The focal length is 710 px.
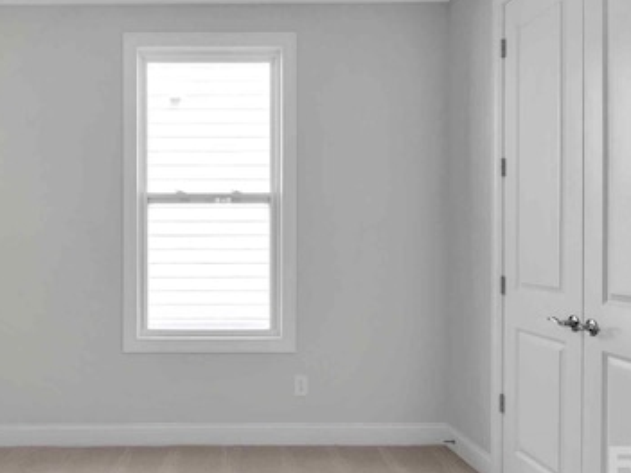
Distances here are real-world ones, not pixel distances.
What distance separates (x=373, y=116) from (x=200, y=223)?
1.23 metres

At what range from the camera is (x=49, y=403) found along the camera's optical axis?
4.14 meters

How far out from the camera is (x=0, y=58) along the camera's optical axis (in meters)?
4.08

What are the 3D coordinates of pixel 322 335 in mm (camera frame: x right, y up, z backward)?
(35, -599, -4369)

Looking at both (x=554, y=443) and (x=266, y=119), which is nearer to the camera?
(x=554, y=443)

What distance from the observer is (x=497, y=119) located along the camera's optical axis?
3710 millimetres

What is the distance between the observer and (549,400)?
3.23 metres

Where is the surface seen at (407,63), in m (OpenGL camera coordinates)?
(0.54, 1.05, -4.43)

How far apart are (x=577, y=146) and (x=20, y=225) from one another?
303cm

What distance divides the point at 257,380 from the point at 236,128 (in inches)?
60.3

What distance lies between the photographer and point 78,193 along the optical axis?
4150mm

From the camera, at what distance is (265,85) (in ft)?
14.2

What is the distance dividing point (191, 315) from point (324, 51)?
5.90 ft

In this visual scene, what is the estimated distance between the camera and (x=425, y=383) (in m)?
4.46

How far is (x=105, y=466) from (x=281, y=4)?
2.87 m

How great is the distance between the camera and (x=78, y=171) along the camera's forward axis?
415 cm

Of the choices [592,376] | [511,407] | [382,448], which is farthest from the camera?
[382,448]

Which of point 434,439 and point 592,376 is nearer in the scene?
point 592,376

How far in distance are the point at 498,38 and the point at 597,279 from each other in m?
1.43

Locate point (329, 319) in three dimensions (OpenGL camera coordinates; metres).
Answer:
(0.08, -0.50, -4.37)

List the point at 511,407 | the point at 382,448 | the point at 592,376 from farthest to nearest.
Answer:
1. the point at 382,448
2. the point at 511,407
3. the point at 592,376

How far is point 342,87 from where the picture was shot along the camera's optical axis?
437 cm
